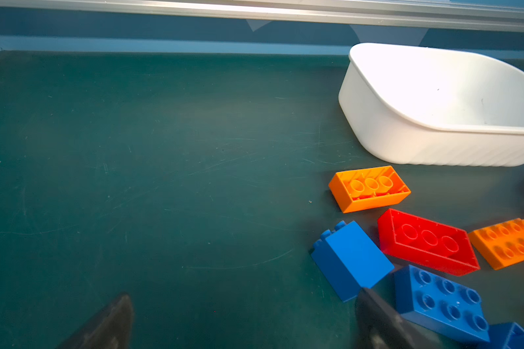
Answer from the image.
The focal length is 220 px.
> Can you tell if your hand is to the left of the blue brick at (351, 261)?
Yes
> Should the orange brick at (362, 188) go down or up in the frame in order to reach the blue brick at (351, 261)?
Down
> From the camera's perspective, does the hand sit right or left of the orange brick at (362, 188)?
Left
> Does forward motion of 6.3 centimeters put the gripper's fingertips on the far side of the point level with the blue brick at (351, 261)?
Yes
